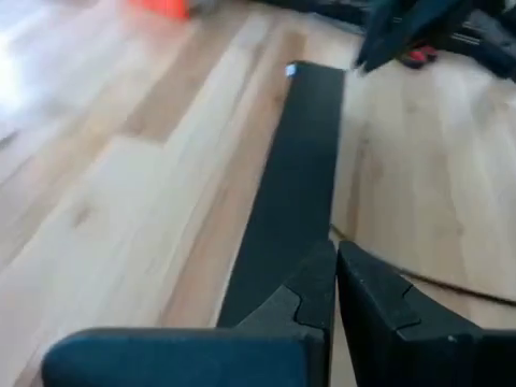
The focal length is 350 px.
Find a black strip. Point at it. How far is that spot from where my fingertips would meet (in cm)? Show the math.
Where the fingertips would meet: at (333, 257), depth ≈ 11.0 cm
Black strip: at (288, 226), depth ≈ 26.8 cm
Ahead = object depth − fingertip depth = 26.8 − 11.0 = 15.8 cm
Right of the fingertips ≈ -2.0 cm
Down from the fingertips ≈ 0.4 cm
Total distance = √(ahead² + right² + down²) = √(15.8² + (-2.0)² + 0.4²) = 15.9 cm
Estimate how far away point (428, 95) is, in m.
0.441
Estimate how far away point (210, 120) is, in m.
0.339
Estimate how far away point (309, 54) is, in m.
0.459
